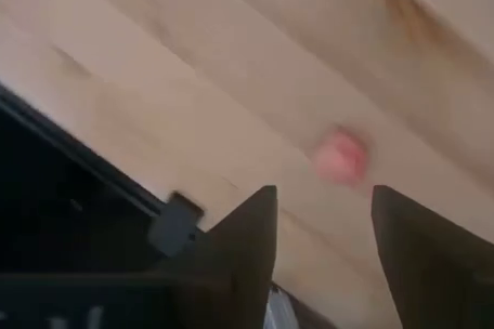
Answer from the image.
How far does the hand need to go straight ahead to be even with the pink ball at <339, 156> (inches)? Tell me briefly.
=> Approximately 3.3 inches.
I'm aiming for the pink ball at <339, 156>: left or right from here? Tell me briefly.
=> The pink ball at <339, 156>? right.
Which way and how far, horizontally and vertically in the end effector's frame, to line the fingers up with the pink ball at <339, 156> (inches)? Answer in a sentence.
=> Go 0.5 inches right and 0.9 inches down.
